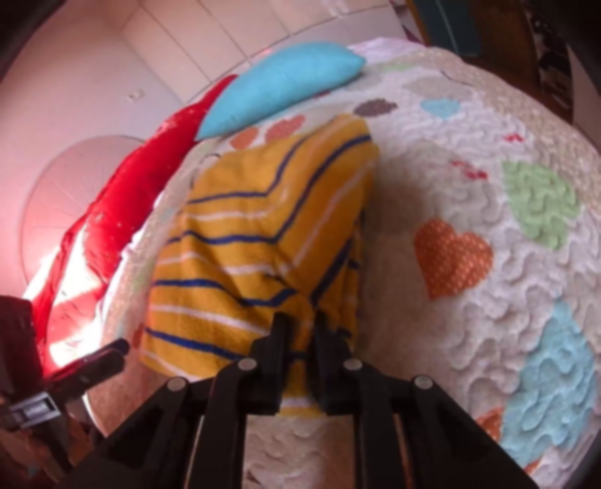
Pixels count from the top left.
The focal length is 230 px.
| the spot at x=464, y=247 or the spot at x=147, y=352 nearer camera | spot at x=464, y=247 |
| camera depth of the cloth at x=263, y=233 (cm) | 14.5 |
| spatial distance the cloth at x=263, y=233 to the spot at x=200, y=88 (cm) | 240.5 |
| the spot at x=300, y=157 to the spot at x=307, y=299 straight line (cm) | 10.3 |
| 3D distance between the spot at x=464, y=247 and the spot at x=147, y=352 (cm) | 26.1 |
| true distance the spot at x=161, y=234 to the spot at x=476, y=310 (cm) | 52.7 |
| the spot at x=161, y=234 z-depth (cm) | 43.7 |
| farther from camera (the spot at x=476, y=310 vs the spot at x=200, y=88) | spot at x=200, y=88 |
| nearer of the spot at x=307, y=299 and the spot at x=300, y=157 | spot at x=307, y=299 |
